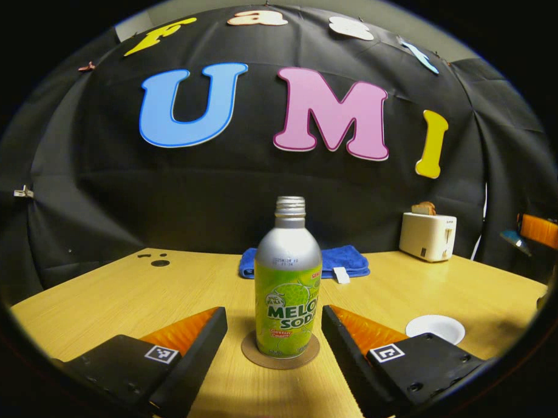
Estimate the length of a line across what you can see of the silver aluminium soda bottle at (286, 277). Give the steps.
Physical size ≈ 5.5 cm
Edge pixels: (254, 277), (320, 277)
Apparent size = 320 - 254 = 66 px
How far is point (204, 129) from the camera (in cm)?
40.7
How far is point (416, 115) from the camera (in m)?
0.456
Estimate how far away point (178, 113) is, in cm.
38.5
